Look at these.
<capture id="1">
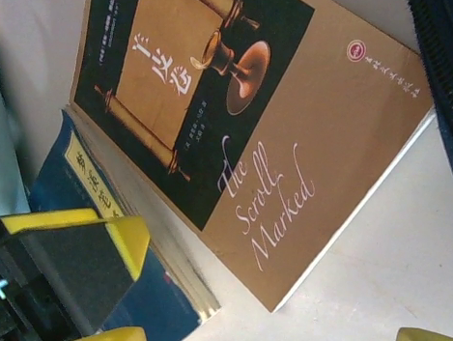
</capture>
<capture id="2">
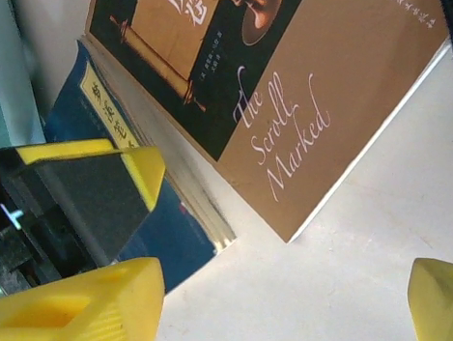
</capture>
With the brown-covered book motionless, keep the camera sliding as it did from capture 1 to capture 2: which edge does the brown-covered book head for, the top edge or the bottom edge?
the top edge
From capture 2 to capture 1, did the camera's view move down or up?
up
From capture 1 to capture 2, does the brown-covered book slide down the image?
no
